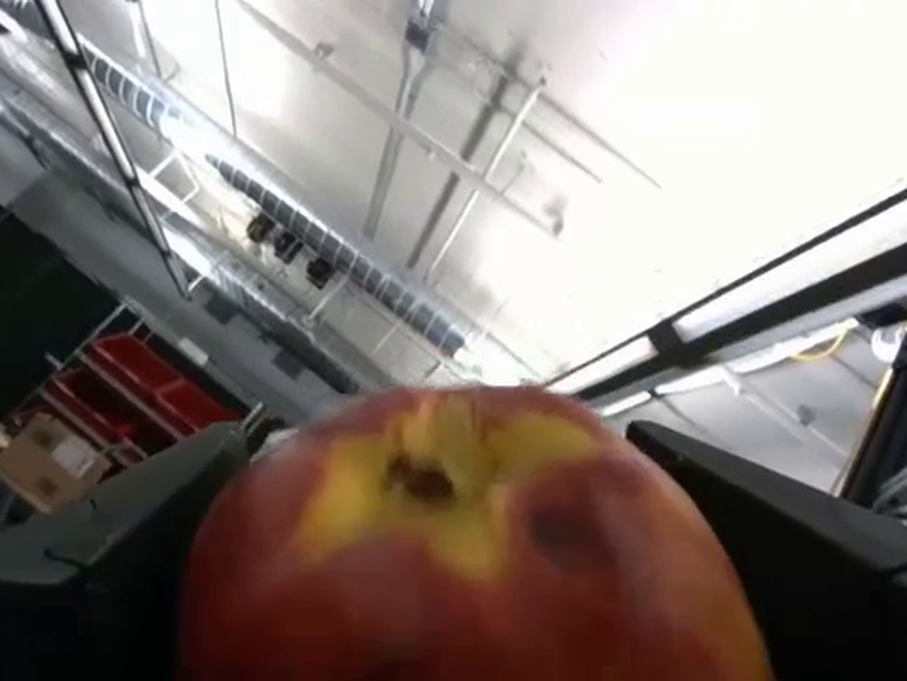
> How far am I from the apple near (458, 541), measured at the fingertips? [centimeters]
4.4 cm.
